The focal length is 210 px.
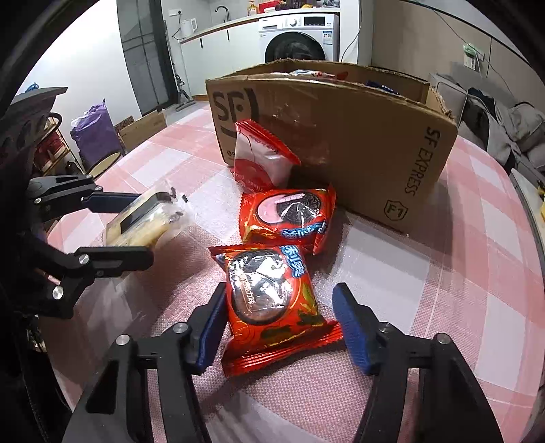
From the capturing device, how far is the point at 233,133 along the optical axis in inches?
8.20

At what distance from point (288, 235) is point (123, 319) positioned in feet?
0.562

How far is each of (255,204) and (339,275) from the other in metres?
0.090

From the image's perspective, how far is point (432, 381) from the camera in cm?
4.6

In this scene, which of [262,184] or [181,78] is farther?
[181,78]

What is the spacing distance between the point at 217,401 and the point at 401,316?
0.500 ft

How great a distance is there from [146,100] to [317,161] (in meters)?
3.163

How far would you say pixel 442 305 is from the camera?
0.447ft

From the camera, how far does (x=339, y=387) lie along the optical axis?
4.38 inches

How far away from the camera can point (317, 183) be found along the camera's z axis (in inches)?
7.83

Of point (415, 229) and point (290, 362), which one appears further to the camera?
point (415, 229)

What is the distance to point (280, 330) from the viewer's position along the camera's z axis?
4.21 inches

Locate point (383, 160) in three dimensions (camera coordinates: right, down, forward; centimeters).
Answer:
(8.0, -5.8, 14.2)

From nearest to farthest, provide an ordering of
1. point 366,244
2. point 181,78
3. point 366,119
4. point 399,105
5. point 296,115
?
point 399,105
point 366,119
point 296,115
point 366,244
point 181,78

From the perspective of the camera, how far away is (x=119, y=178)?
29.6cm

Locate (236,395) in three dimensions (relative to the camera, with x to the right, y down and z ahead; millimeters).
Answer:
(-31, 111, 111)

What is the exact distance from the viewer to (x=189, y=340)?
0.071m

